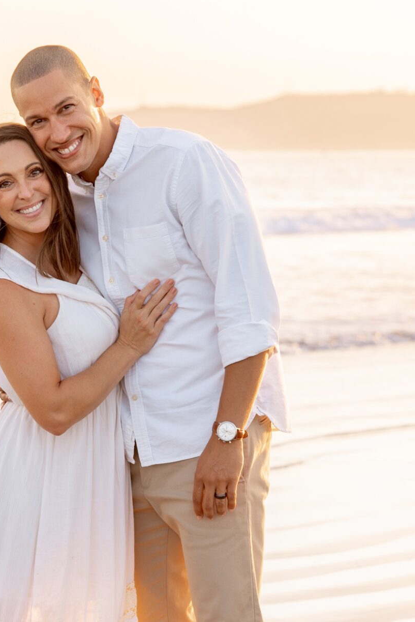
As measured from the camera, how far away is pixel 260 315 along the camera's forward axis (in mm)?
2940

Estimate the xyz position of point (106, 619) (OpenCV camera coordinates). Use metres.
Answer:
(-0.23, 0.71, 2.98)

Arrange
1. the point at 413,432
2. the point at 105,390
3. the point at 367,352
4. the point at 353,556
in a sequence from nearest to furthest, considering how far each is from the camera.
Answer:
the point at 105,390, the point at 353,556, the point at 413,432, the point at 367,352

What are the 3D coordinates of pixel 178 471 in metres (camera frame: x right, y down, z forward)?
(-0.07, 0.37, 3.00)

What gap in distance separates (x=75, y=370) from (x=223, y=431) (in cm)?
37

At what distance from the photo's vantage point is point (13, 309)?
2.91m

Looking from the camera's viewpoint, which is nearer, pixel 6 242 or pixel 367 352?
pixel 6 242

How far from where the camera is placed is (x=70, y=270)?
3078 millimetres

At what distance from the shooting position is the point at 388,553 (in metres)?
5.27

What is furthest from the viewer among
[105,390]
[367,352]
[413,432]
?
[367,352]

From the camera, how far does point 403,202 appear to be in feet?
132

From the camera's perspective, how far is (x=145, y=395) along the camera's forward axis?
305 centimetres

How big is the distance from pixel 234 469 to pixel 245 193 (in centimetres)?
63

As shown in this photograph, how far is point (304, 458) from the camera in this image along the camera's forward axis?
6.98 m

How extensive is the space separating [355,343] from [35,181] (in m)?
9.12

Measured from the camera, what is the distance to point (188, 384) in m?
3.03

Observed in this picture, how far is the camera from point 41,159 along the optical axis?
3035 mm

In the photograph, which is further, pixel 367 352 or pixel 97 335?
pixel 367 352

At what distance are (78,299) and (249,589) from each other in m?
0.78

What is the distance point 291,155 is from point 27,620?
76599mm

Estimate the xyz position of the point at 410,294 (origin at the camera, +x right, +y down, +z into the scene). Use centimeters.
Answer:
(233, -19, 1521)

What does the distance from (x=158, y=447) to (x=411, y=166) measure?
204 feet

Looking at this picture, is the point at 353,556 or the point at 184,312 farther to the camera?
the point at 353,556
